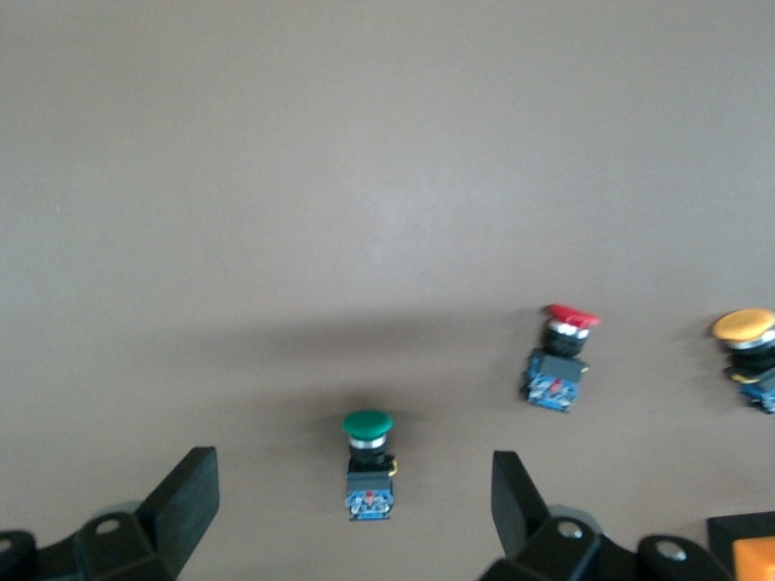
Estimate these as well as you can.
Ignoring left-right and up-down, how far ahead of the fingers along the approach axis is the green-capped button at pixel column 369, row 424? 193 millimeters
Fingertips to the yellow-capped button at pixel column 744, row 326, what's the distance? 343 millimeters
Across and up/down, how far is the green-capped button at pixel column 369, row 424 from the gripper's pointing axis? 3 millimeters left; 65 millimeters down
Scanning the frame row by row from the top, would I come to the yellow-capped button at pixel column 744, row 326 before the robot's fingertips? yes
